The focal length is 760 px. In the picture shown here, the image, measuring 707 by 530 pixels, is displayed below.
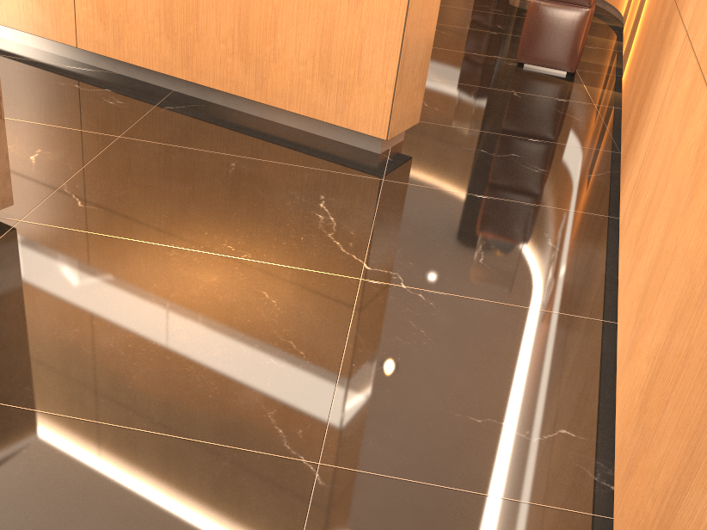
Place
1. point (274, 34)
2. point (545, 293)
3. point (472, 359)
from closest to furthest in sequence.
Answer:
1. point (472, 359)
2. point (545, 293)
3. point (274, 34)

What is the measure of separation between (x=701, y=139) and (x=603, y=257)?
1298mm

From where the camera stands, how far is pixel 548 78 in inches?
233

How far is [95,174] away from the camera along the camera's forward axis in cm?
338

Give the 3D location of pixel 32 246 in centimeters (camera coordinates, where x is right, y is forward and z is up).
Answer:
(-117, 277, 7)

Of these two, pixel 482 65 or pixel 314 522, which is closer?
pixel 314 522

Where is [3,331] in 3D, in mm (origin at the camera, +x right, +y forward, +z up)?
(-1072, 2304, -204)

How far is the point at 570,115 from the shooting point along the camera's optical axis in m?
5.12

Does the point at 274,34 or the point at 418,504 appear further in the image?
the point at 274,34

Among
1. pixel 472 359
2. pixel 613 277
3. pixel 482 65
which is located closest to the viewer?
pixel 472 359

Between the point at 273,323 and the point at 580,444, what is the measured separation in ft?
3.37

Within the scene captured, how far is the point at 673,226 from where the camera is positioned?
210 cm

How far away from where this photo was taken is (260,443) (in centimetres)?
203

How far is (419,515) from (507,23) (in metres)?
6.68

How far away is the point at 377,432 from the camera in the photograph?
6.98ft

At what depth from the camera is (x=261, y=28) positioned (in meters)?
4.03

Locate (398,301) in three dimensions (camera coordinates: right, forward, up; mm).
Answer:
(163, 2760, -133)

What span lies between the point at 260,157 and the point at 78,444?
2117mm

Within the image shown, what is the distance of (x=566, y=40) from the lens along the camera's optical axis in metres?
5.92

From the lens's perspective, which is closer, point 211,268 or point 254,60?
point 211,268

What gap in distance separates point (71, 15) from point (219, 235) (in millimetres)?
2418

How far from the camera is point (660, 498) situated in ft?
4.75

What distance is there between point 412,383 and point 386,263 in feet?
2.46
